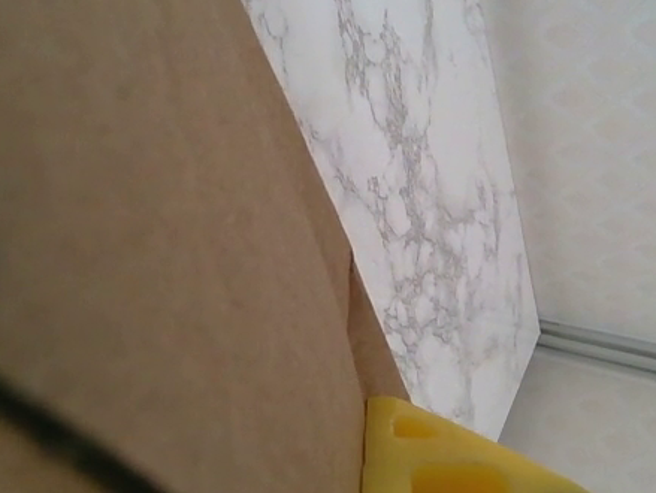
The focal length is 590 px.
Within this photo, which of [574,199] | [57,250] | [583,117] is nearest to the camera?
[57,250]

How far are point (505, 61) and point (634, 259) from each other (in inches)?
10.67

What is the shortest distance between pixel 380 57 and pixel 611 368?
1.899 feet

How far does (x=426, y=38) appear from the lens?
1.318 ft

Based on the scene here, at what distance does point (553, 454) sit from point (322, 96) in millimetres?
575

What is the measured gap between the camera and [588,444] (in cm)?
68.9

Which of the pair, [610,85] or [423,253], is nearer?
[423,253]

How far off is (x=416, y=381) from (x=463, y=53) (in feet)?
0.86

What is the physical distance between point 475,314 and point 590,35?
0.867 feet

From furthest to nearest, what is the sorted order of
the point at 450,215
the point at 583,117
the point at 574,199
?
the point at 574,199
the point at 583,117
the point at 450,215

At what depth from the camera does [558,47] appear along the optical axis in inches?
19.27

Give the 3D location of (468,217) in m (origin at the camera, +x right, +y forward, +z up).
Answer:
(0.123, 0.507, 0.025)

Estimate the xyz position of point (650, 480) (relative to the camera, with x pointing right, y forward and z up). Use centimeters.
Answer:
(36.3, 63.7, -26.3)

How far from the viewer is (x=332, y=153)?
1.098 feet

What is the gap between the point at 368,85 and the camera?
13.92 inches

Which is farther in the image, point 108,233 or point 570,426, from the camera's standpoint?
point 570,426

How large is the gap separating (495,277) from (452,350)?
0.344ft

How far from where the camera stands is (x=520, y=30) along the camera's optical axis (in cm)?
49.6

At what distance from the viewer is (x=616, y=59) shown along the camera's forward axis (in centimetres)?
46.8

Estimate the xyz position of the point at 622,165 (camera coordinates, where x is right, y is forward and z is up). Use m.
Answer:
(0.280, 0.543, 0.077)

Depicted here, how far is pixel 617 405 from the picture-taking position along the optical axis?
0.71m

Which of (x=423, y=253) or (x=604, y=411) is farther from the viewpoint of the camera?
(x=604, y=411)

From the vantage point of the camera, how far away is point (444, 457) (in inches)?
2.78
